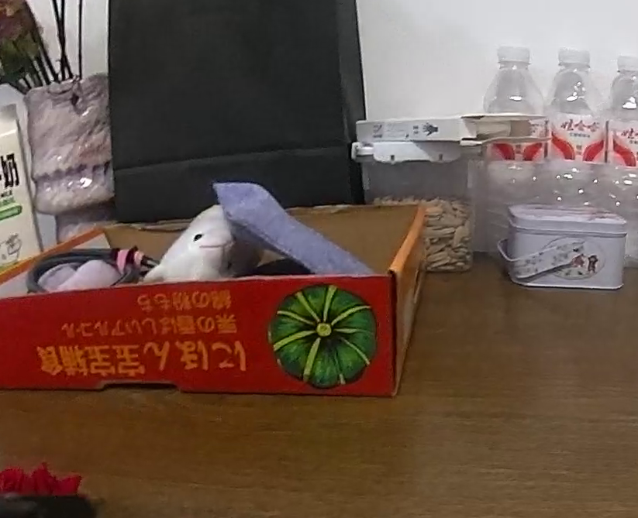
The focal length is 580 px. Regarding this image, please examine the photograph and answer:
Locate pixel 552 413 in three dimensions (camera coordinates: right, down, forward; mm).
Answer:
(121, 77, 273)

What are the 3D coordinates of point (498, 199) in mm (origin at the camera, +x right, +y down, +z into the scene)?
(172, -64, 549)

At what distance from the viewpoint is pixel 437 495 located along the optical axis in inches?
8.66

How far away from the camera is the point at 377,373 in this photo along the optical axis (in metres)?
0.302

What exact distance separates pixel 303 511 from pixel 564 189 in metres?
0.442

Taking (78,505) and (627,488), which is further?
(627,488)

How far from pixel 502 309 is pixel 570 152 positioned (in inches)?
8.02

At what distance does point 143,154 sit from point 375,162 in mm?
237

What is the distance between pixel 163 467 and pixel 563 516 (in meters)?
0.186

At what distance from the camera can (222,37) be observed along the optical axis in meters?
0.526

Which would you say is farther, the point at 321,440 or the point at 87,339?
the point at 87,339

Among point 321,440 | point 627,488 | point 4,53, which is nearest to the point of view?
point 627,488

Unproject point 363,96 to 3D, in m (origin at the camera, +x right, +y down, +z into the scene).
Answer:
(0.045, -0.180, 0.612)

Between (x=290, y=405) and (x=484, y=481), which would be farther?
(x=290, y=405)

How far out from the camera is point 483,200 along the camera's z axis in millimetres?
547

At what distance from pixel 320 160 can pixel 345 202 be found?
0.045 metres

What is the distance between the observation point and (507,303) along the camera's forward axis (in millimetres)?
447

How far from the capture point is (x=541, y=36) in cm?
55.1

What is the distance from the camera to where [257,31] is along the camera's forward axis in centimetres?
51.3

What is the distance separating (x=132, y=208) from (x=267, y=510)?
440 millimetres

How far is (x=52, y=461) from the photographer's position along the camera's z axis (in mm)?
273

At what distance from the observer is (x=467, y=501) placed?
0.700 feet

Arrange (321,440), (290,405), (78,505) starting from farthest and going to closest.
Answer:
1. (290,405)
2. (321,440)
3. (78,505)
